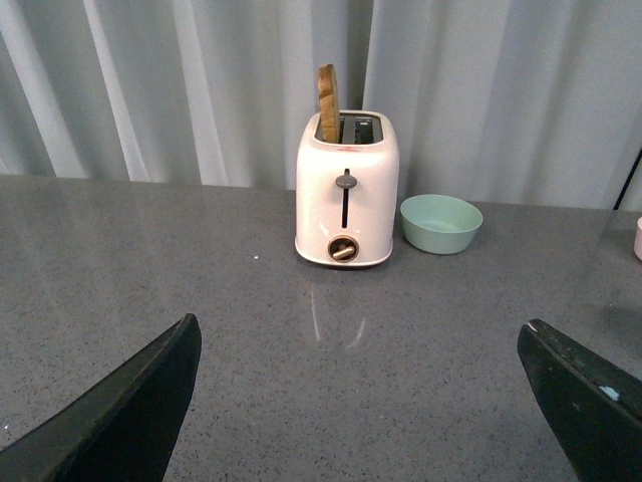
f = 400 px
The picture puts the spot at column 318, row 194 at a depth of 47.9cm.
Measured point to point, the spot at column 262, row 461 and the spot at column 318, row 194 are 28.7cm apart.
The camera sees the spot at column 614, row 238 at a depth of 63.5cm.
Relative to the camera, the spot at column 196, row 299 sits at a depth of 49.1cm.
Comparing how far the spot at column 262, row 461 and the spot at column 620, row 222 are from the camera, the farther is the spot at column 620, row 222.
In camera coordinates, the spot at column 65, row 301 has a depth of 48.6cm.
From the lens, the spot at column 205, row 451 is about 32.4cm away.
